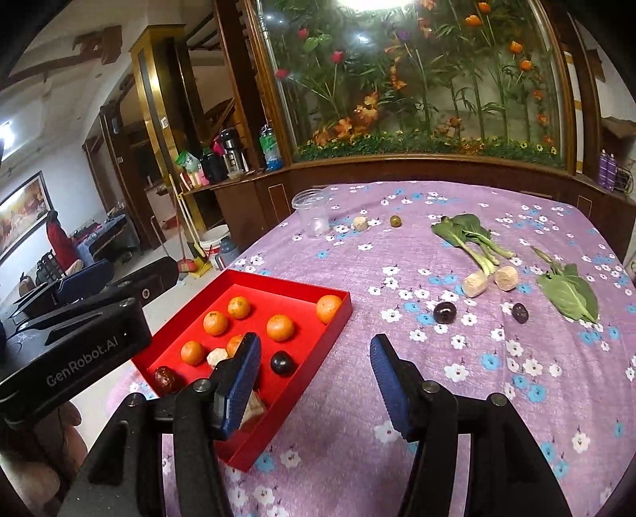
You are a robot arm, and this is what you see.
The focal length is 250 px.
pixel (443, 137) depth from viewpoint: 41.1 inches
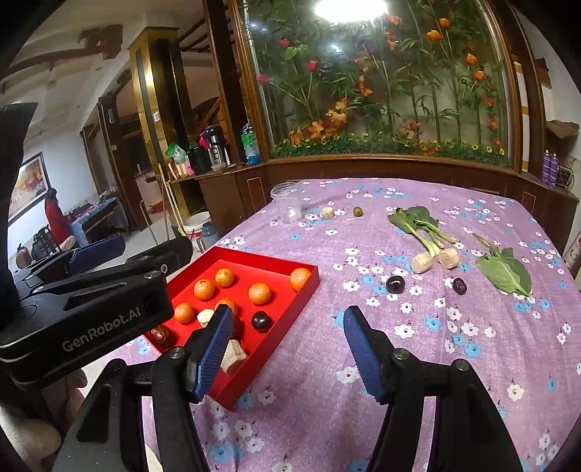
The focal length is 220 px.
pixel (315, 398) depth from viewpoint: 7.6 inches
